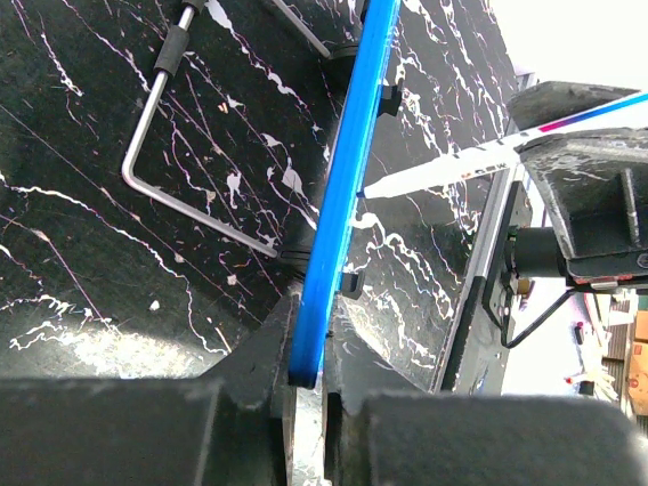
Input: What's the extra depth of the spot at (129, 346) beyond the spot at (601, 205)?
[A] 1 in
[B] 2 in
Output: [B] 2 in
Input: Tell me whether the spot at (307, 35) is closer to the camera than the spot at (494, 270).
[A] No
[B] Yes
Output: [B] Yes
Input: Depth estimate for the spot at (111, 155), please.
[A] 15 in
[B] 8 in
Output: [B] 8 in
